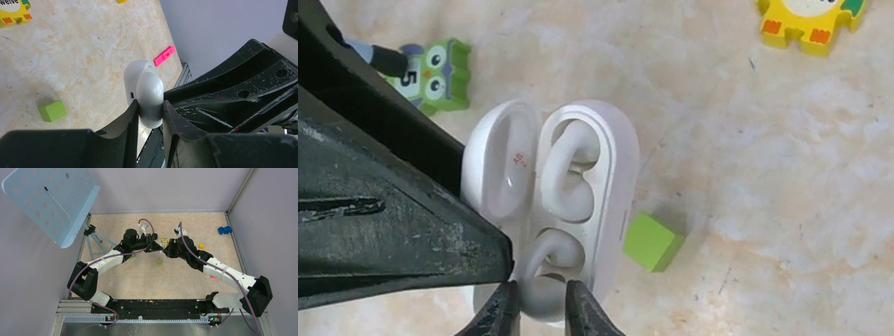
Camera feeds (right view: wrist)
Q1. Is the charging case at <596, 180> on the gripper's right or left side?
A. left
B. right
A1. B. right

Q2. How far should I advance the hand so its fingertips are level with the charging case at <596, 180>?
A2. 1.9 centimeters

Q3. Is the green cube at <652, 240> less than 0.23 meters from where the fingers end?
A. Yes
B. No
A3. A. Yes

